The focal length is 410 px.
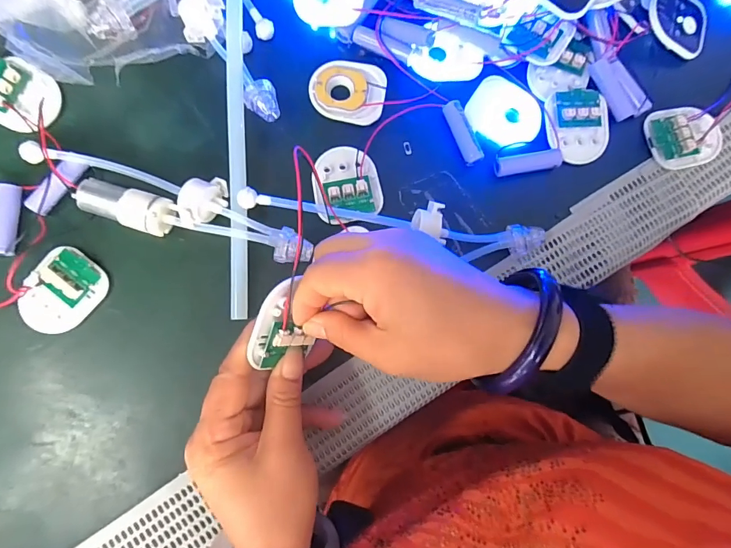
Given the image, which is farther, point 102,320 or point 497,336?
point 102,320

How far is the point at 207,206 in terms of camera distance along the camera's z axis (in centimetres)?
28.3

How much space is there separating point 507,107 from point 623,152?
3.90 inches

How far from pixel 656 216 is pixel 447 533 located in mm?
276

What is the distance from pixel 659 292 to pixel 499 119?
844 millimetres

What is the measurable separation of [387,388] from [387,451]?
141 millimetres

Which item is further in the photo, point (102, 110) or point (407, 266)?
point (102, 110)

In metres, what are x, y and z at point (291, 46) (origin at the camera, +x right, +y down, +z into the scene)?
(-0.060, -0.187, 0.334)

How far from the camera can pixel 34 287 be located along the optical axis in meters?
0.277

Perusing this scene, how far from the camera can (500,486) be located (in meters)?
0.227

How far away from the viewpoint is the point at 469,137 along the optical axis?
0.308m

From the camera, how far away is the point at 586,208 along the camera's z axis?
1.032 feet

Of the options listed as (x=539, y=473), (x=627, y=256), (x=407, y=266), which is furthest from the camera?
(x=627, y=256)

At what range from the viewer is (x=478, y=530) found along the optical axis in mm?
212

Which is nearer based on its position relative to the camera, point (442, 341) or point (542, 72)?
point (442, 341)

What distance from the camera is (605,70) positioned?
320mm

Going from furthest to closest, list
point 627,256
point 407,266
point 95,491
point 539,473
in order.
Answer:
point 627,256, point 95,491, point 539,473, point 407,266

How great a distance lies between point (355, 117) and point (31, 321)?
273 millimetres

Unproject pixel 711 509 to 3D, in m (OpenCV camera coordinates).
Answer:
(0.150, 0.102, 0.176)

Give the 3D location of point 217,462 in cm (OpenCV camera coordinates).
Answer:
(-7.5, 9.6, 20.7)

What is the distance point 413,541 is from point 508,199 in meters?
0.238

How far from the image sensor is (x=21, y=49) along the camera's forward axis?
0.772 feet

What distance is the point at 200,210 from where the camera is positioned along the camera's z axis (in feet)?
0.920
